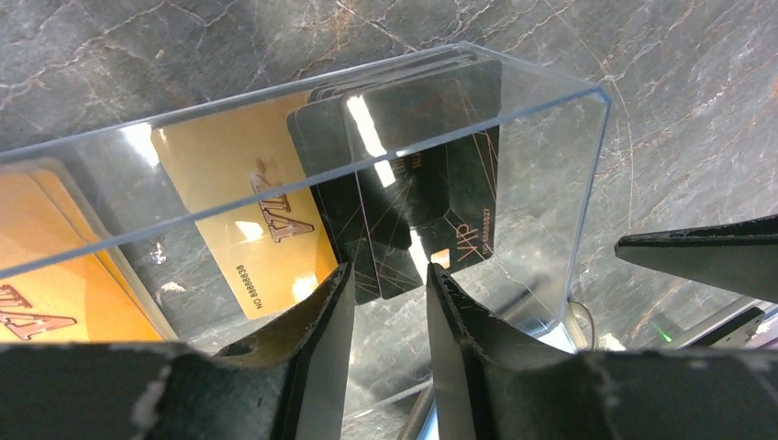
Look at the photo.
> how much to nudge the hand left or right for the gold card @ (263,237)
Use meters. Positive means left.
0.05
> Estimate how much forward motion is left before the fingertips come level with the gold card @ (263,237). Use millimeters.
11
